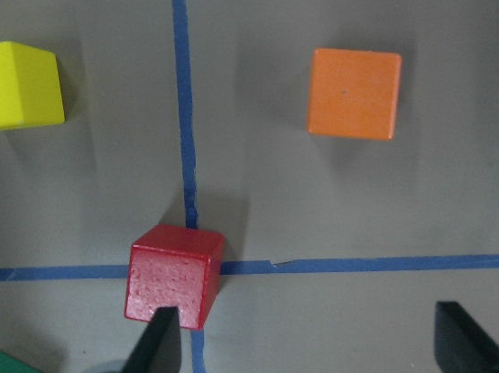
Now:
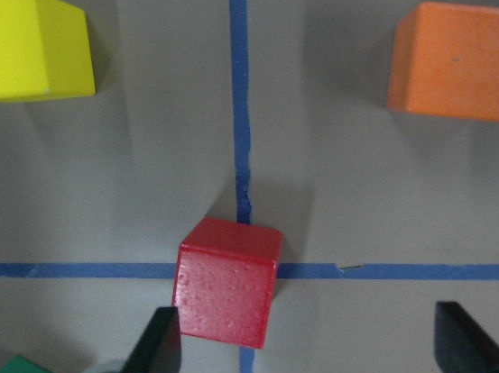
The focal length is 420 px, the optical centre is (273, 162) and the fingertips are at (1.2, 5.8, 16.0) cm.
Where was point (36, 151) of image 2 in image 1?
[14, 172]
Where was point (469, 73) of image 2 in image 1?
[354, 102]
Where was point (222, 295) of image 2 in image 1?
[167, 285]
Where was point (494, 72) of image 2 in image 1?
[373, 101]
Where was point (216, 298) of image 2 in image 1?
[162, 288]
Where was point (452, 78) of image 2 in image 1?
[341, 107]
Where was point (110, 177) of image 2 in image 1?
[78, 193]
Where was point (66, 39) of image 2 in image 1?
[39, 78]
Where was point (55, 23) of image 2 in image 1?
[29, 66]
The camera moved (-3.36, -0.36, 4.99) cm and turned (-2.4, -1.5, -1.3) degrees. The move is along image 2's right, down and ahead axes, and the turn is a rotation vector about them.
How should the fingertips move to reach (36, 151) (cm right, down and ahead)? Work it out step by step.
In image 1: (14, 172)
Lens distortion: small
Without the rotation = (14, 172) rotated by (2.4, 1.5, 1.3) degrees = (29, 149)
Parallax in x = 29 − 36 = -7 px, too small to triangulate
Depth ≈ 25.7 cm
Right of the camera = (x − centre x) × depth ÷ focal length = (36 − 273) × 25.7 ÷ 420 = -14.5 cm
Down from the camera = (y − centre y) × depth ÷ focal length = (151 − 162) × 25.7 ÷ 420 = -0.7 cm
From the fingertips = (right, down, depth) − fingertips = (-14.5, -0.7, 25.7) − (1.2, 5.8, 16.0) = (-15.7, -6.5, 9.7) cm
Between the fingers? no
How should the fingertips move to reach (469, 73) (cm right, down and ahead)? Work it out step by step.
In image 1: (354, 102)
Lens distortion: small
Without the rotation = (354, 102) rotated by (2.4, 1.5, 1.3) degrees = (368, 86)
Parallax in x = 368 − 469 = -101 px
Pixels from centre = 368 − 273 = 95 px
Depth = (focal length × move right − pixels from centre × move ahead) ÷ parallax = (420 × (-3.36) − 95 × 4.99) ÷ (-101) = (-1411.2 − 474.05) ÷ (-101) = -1885.25 ÷ (-101) = 18.7 cm
Right of the camera = (x − centre x) × depth ÷ focal length = (469 − 273) × 18.7 ÷ 420 = 8.7 cm
Down from the camera = (y − centre y) × depth ÷ focal length = (73 − 162) × 18.7 ÷ 420 = -4.0 cm
From the fingertips = (right, down, depth) − fingertips = (8.7, -4.0, 18.7) − (1.2, 5.8, 16.0) = (7.5, -9.8, 2.7) cm
Between the fingers? no
